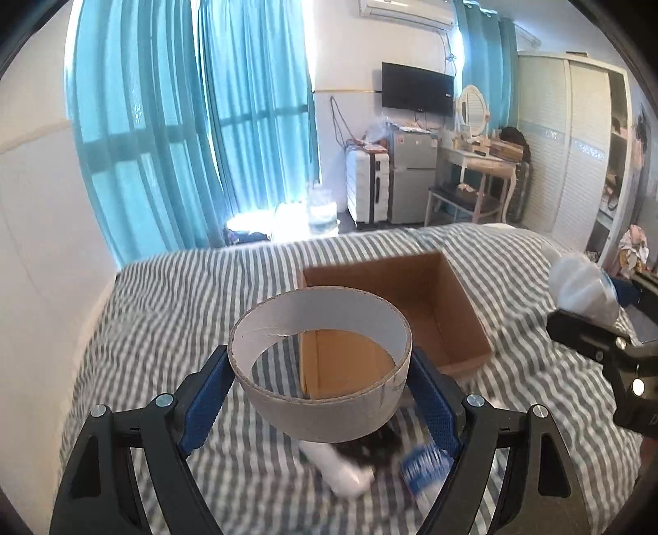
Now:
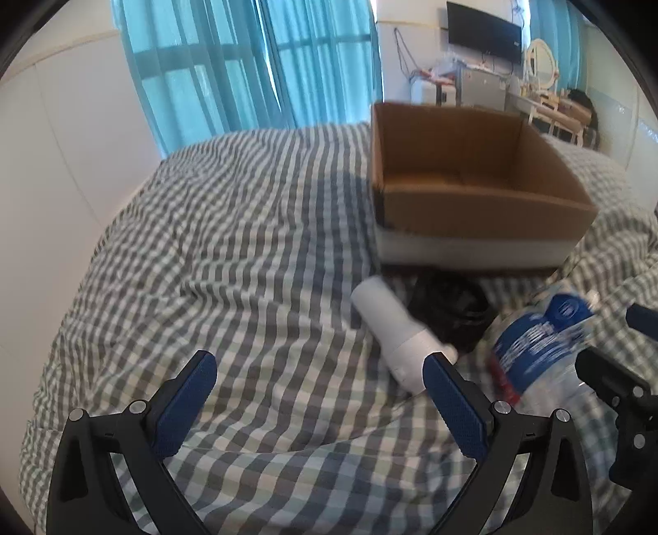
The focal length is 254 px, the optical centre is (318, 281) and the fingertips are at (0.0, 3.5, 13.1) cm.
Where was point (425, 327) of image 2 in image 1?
[349, 460]
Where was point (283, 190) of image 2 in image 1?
[233, 341]
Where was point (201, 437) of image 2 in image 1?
out of view
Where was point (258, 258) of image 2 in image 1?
[226, 414]
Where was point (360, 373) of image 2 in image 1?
[310, 491]
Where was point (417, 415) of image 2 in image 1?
[351, 512]
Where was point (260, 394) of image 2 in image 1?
[250, 510]
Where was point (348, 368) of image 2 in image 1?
[302, 489]
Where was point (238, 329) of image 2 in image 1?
[226, 472]
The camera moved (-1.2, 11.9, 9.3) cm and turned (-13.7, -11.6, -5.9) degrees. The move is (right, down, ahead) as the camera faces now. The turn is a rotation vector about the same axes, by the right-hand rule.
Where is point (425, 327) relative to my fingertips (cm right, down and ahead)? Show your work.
Same point in image 1: (349, 460)
Lens distortion: too large to triangulate
Estimated depth ≈ 18.2 cm
Right of the camera ≈ 8.2 cm
Down from the camera ≈ 3.5 cm
Offset = (right, down, depth) - fingertips = (8.2, 3.5, 18.2) - (0.0, 3.5, 13.1) = (8.2, 0.0, 5.1) cm
Would the fingertips close on that exact spot? no
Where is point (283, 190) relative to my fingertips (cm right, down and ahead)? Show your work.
Same point in image 1: (233, 341)
Lens distortion: too large to triangulate
Estimated depth ≈ 33.6 cm
Right of the camera ≈ -5.0 cm
Down from the camera ≈ -12.7 cm
Offset = (right, down, depth) - fingertips = (-5.0, -12.7, 33.6) - (0.0, 3.5, 13.1) = (-5.0, -16.2, 20.5) cm
Would the fingertips close on that exact spot? no
